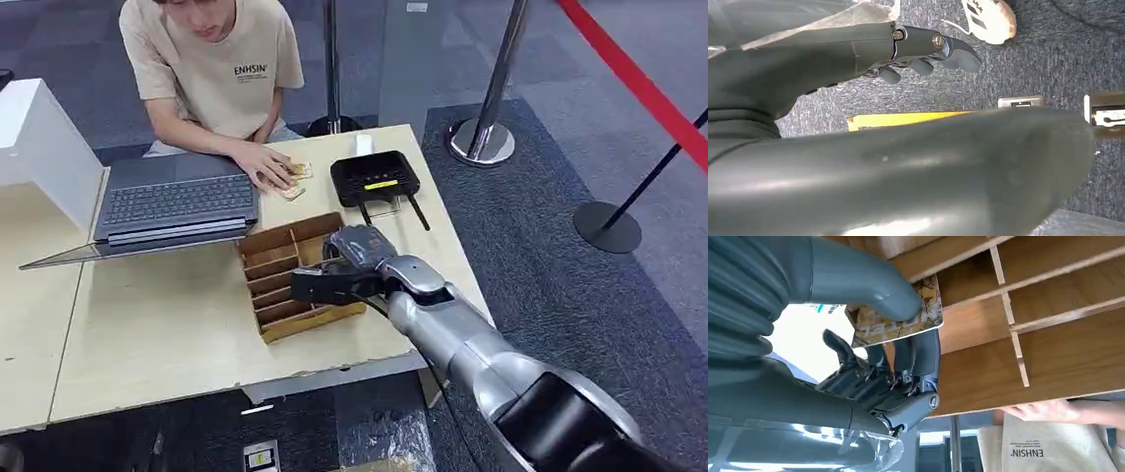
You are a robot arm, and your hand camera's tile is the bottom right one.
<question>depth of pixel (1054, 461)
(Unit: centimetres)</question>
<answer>59.5 centimetres</answer>
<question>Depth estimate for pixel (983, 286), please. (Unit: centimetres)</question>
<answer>13.1 centimetres</answer>
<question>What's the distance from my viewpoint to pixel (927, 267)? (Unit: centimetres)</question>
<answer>12.1 centimetres</answer>
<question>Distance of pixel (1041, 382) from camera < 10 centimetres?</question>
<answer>no</answer>
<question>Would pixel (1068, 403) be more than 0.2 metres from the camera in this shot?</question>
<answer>yes</answer>
